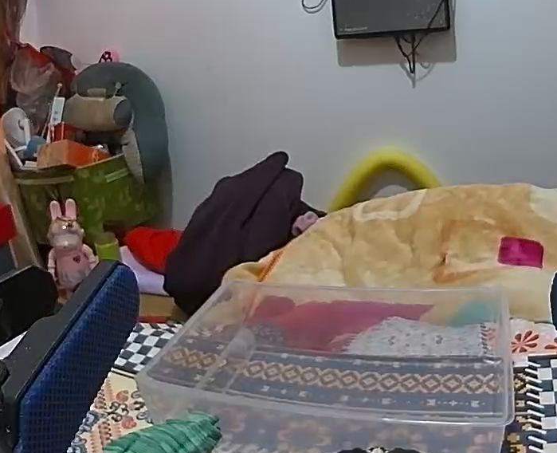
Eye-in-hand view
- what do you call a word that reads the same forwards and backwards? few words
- A palindrome
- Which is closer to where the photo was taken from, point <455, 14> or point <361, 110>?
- point <455, 14>
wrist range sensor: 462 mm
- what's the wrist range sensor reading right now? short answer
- 462 mm
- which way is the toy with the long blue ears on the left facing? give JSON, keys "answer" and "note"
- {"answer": "roughly toward the camera", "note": "the toy's long ears are pink, not blue"}
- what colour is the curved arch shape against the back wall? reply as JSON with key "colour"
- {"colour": "yellow"}
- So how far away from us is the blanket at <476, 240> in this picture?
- Around 2.8 ft.
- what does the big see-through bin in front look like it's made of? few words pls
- Clear plastic
